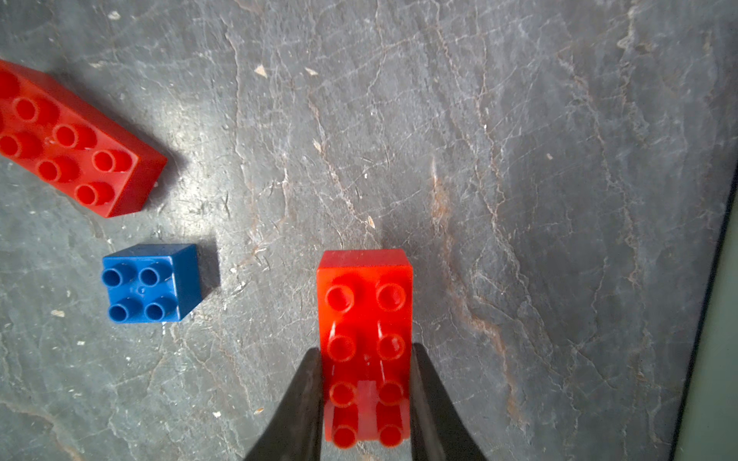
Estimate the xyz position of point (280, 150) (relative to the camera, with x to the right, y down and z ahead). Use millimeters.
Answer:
(-43, -35, 132)

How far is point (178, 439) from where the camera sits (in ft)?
0.521

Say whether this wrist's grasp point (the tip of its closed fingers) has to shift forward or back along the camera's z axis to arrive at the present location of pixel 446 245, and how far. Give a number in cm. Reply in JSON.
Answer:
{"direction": "forward", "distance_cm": 5.2}

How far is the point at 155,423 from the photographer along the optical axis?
15.6 centimetres

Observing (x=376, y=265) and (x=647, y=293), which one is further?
(x=647, y=293)

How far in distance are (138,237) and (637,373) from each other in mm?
317

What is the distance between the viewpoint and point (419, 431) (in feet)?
0.251

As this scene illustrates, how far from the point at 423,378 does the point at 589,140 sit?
15.1 centimetres

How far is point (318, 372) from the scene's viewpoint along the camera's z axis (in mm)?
86

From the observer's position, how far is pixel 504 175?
0.467 feet

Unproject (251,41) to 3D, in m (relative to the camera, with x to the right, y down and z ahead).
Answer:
(-0.053, -0.081, 0.123)

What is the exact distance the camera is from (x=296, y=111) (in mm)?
130

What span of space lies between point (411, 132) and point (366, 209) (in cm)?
4.4

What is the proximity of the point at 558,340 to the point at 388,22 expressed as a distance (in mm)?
199

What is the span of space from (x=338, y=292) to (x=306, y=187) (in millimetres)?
68

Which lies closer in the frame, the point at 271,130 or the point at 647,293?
the point at 271,130

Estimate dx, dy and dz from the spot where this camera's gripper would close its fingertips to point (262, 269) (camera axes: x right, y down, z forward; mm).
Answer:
(-57, -27, 48)

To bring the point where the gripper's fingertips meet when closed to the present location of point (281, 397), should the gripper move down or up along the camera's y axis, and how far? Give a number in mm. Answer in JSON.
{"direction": "down", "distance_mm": 49}

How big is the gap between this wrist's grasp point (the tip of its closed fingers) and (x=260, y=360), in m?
0.088

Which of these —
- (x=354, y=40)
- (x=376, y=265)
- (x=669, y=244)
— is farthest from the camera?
(x=669, y=244)

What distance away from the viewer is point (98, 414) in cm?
15.2

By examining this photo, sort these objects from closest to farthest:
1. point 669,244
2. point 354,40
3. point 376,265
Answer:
1. point 376,265
2. point 354,40
3. point 669,244

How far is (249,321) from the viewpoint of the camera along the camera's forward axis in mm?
148

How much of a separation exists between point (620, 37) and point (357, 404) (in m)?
0.206

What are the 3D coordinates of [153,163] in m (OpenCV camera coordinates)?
(-0.099, -0.026, 0.122)

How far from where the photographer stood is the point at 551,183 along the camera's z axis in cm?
14.5
